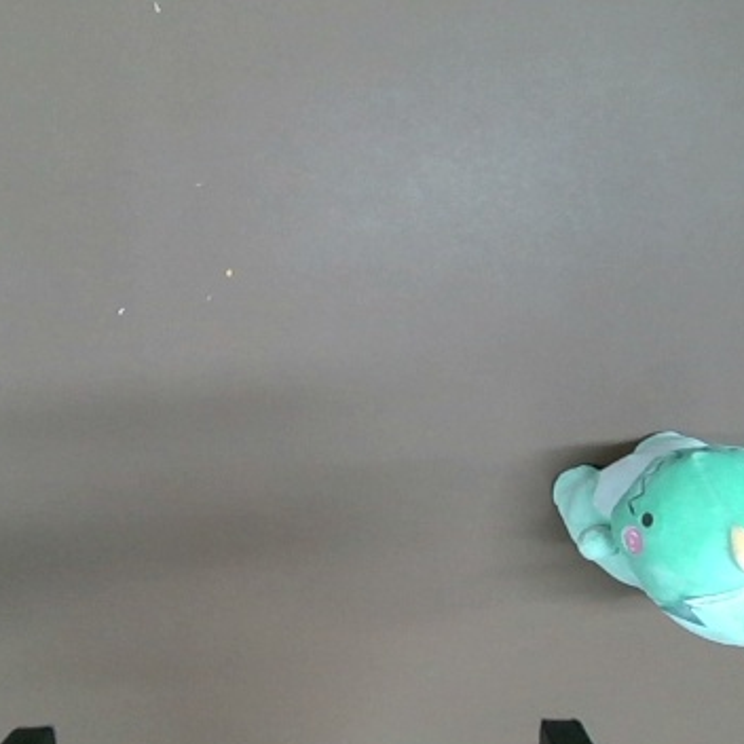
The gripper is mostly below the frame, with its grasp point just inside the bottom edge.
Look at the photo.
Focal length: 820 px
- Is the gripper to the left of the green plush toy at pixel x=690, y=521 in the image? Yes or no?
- Yes
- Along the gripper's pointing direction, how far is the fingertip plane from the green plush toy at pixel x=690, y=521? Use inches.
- About 10.6 inches
